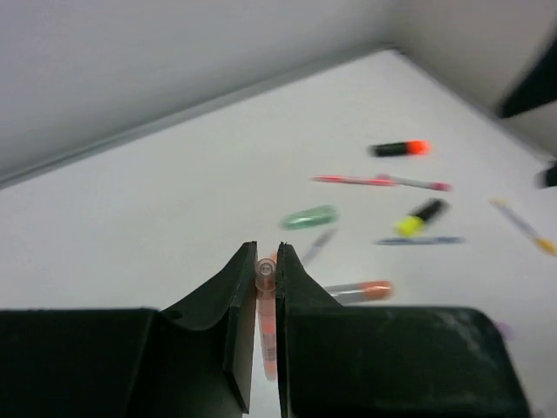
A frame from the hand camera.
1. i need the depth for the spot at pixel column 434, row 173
It's 637 millimeters away.
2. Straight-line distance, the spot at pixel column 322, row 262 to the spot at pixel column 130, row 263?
My estimate is 279 millimeters.
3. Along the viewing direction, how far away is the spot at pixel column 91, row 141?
Around 636 millimeters.
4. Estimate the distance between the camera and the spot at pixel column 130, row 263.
Around 489 millimeters.
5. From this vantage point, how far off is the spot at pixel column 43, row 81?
About 530 millimeters.
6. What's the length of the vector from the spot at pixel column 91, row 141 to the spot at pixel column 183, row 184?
Roughly 218 millimeters in a straight line.
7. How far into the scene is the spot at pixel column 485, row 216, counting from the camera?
Maybe 588 millimeters.
